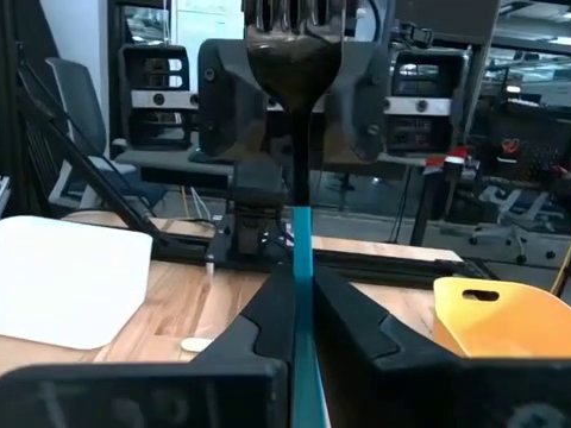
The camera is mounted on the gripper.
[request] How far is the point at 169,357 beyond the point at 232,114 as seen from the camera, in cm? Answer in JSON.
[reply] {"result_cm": 19.9}
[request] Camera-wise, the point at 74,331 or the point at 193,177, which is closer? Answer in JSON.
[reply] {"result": "point at 74,331"}
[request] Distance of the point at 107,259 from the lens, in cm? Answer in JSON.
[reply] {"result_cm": 48.6}
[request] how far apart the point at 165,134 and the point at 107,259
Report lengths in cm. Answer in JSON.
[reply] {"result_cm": 32.8}
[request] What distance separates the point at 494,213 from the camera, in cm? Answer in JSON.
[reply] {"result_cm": 350.3}
